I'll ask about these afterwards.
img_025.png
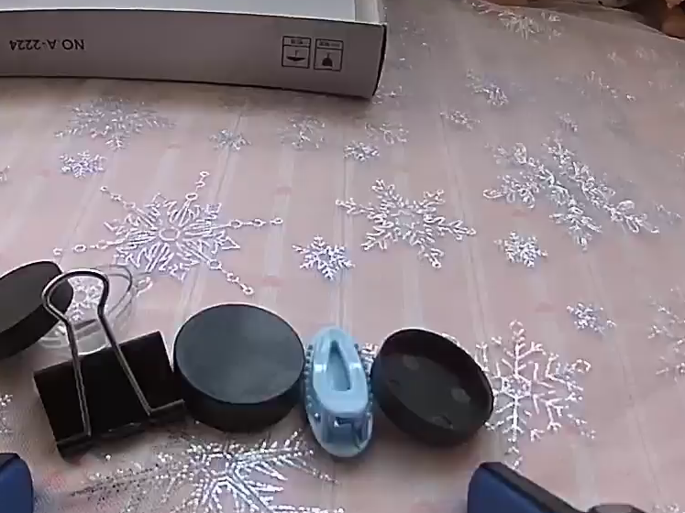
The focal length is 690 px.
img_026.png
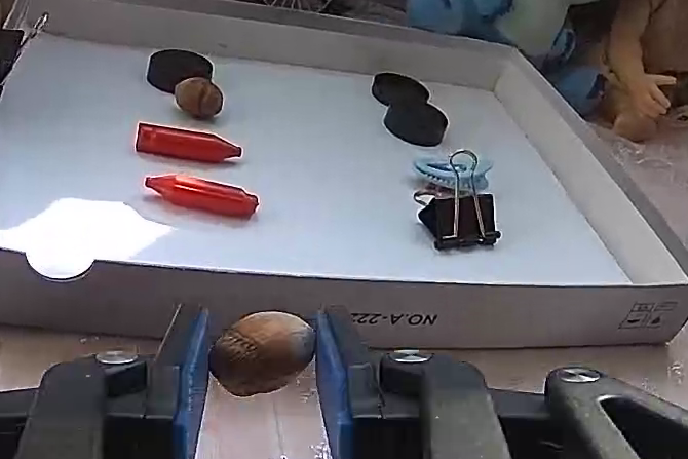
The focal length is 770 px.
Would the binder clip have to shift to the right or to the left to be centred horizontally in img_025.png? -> Right
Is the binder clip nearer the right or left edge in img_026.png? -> Right
